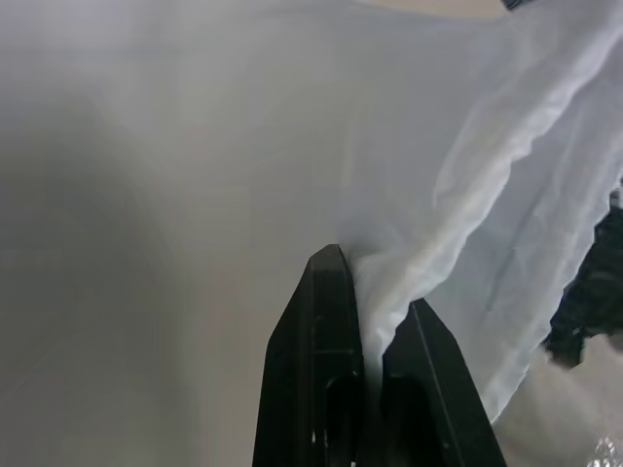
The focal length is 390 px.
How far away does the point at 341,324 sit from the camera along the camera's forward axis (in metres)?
0.063

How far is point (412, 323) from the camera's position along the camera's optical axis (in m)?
0.066

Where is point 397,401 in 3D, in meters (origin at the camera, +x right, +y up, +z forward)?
(0.013, -0.026, 0.059)

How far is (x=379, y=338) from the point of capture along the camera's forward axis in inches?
2.46

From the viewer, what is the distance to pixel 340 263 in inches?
2.99

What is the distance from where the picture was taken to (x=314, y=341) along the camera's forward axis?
0.060 meters

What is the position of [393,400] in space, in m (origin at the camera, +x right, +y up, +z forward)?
(0.013, -0.026, 0.060)

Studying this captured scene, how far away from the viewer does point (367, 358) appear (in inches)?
2.45

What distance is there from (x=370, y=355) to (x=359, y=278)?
15 mm

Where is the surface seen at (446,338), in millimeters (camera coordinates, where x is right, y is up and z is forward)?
(23, -17, 65)

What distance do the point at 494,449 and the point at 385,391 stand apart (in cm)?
1.6

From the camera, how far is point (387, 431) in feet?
0.203

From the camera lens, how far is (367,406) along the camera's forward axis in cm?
6.1

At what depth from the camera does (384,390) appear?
60mm
